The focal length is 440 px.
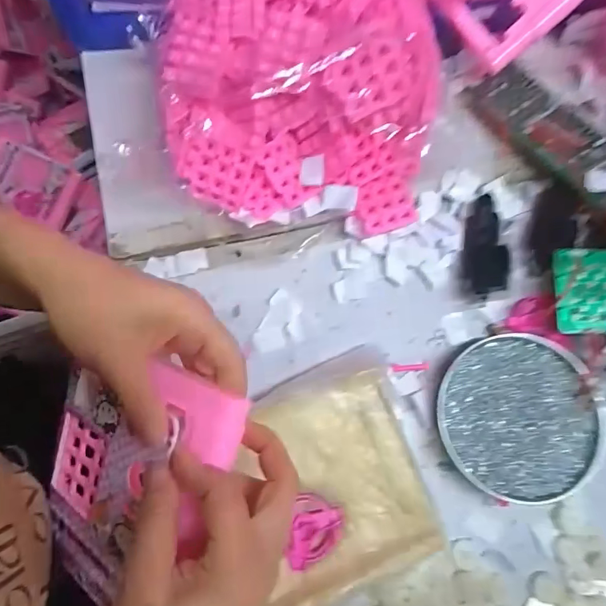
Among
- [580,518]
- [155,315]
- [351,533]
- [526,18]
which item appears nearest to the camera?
[155,315]

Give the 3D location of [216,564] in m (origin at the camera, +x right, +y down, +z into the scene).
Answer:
(-0.039, 0.119, 0.191)

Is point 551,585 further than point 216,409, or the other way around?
point 551,585

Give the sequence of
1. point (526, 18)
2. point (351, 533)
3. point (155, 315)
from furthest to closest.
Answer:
1. point (526, 18)
2. point (351, 533)
3. point (155, 315)

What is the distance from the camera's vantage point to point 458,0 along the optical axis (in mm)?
426

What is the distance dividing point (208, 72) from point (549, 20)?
0.313 m

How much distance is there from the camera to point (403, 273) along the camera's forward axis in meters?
0.417

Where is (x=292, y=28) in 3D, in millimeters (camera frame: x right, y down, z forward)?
(-9, -219, 360)

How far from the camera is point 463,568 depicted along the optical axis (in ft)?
1.156

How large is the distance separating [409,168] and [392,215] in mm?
56

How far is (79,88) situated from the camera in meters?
0.931

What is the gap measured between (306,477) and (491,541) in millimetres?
167

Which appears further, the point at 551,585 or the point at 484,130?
the point at 484,130

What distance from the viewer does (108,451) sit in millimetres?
261

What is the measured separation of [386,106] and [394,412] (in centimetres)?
24.4

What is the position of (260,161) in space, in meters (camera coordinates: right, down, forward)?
(-0.037, -0.121, 0.379)

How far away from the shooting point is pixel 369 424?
35.6cm

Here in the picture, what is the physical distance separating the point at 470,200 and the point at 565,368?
0.177 metres

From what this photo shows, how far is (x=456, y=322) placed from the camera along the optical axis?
0.413m

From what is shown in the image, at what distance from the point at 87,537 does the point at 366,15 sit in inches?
16.39

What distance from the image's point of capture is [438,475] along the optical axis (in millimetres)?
377

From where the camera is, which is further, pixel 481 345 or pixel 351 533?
pixel 481 345

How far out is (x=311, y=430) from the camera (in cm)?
35.5
